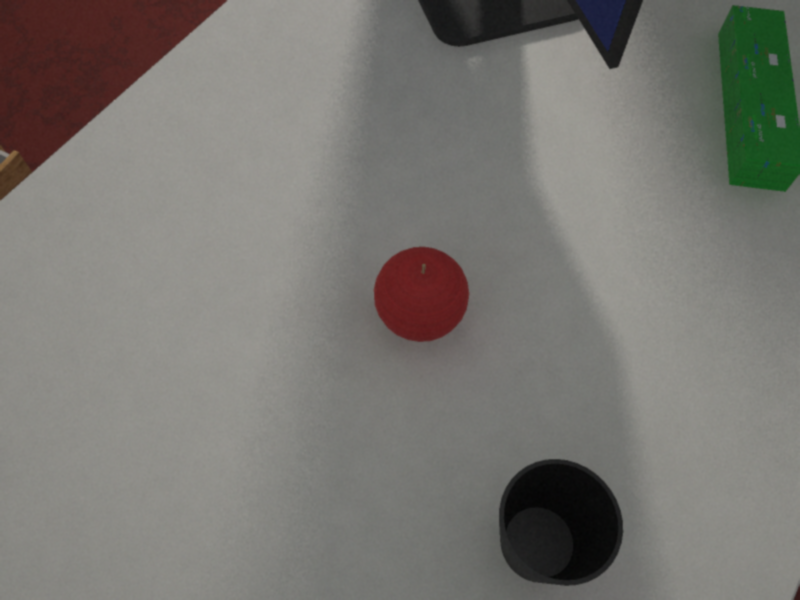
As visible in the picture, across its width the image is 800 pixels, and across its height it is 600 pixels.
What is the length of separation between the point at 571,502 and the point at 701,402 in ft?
0.49

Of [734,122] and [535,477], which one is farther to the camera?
[734,122]

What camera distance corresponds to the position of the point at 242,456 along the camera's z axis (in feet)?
1.83

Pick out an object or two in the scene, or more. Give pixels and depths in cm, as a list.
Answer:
- box (759, 99): 68.1 cm

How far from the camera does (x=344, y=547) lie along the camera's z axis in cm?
53.0

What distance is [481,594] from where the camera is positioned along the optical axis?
1.696 ft

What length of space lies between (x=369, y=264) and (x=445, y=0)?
0.32 metres

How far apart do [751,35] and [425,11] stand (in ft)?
1.03

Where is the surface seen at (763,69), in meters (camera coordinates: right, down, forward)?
(0.336, -0.213, 0.698)

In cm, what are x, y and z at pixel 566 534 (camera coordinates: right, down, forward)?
(11.7, 16.5, 53.3)

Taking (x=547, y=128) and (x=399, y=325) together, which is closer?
(x=399, y=325)

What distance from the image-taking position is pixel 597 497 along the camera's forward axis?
0.48 meters

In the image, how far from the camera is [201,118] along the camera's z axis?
2.321 ft

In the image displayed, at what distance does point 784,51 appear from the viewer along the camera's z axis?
70.9cm

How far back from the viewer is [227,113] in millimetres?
711

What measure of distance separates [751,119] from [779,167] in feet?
0.17

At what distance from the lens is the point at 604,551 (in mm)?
470

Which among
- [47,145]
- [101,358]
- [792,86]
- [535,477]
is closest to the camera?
[535,477]
